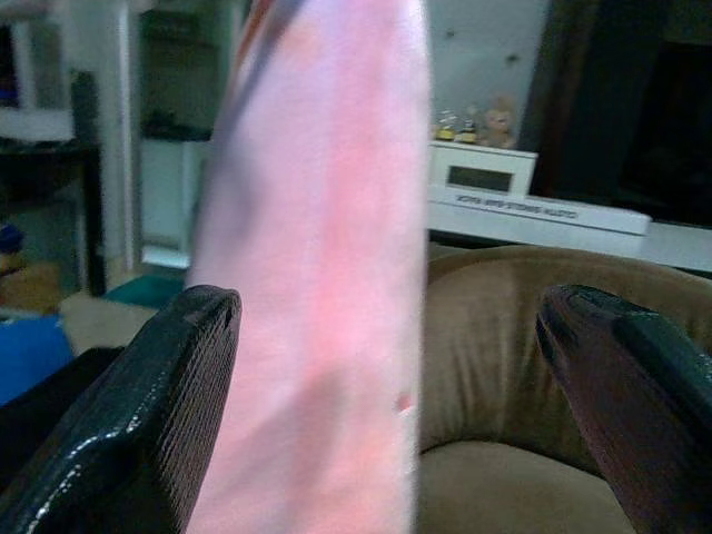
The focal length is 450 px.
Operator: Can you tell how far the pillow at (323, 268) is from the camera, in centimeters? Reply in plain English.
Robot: The depth of the pillow at (323, 268) is 18.7 cm.
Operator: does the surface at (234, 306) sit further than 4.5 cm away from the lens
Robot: Yes
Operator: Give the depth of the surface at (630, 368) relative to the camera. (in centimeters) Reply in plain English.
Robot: The distance from the camera to the surface at (630, 368) is 7.0 cm.
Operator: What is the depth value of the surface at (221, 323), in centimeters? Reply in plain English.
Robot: Looking through the camera, the surface at (221, 323) is about 8.8 cm away.
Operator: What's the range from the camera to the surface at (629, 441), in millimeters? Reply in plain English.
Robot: The surface at (629, 441) sits 73 mm from the camera.
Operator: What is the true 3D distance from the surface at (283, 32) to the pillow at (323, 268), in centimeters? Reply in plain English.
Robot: The direct distance between the surface at (283, 32) and the pillow at (323, 268) works out to 10.2 cm.
